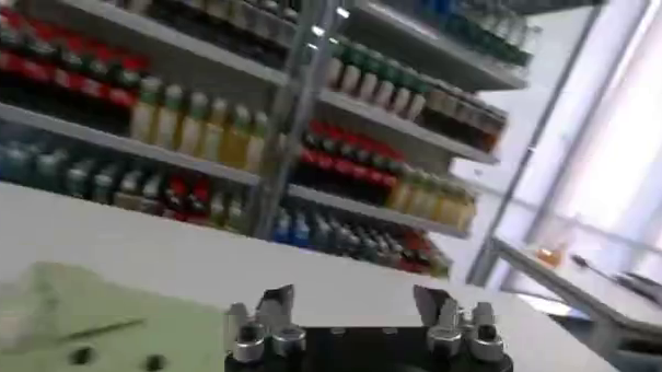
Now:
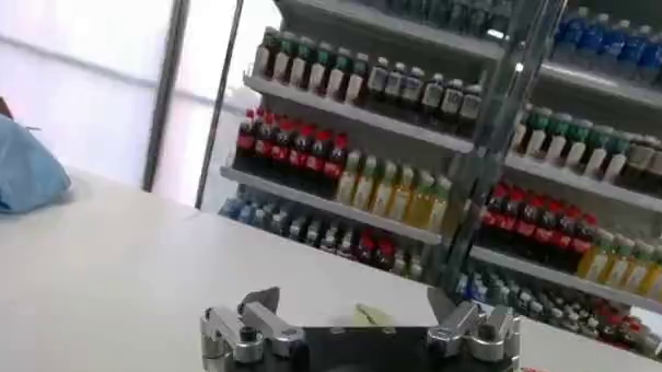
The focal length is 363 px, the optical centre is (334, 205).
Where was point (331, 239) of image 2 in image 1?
[131, 184]
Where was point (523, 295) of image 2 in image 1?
[342, 230]
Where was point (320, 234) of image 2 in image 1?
[115, 180]
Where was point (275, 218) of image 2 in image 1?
[46, 160]
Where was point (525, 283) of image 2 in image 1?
[345, 220]
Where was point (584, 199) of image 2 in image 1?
[391, 137]
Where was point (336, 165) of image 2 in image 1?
[127, 94]
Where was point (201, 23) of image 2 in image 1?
out of view
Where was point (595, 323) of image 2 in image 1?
[400, 248]
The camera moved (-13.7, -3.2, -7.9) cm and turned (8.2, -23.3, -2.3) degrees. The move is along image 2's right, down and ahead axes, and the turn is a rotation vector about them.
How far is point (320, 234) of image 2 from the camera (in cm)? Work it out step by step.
In image 1: (115, 180)
Lens distortion: small
Without the rotation = (115, 180) rotated by (-8.2, 23.3, 2.3) degrees = (284, 228)
Shift in x = 284 - 320 = -36 px
Pixels from centre = 284 - 334 = -50 px
Depth = (focal length * move right - pixels from centre * move ahead) / shift = (363 * (-13.7) - (-50) * (-7.9)) / (-36) = (-4973.1 - 395) / (-36) = -5368.1 / (-36) = 149.1 cm
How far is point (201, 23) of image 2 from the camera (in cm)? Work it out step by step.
In image 1: out of view, so can't triangulate
Depth by eye ~ 195.4 cm
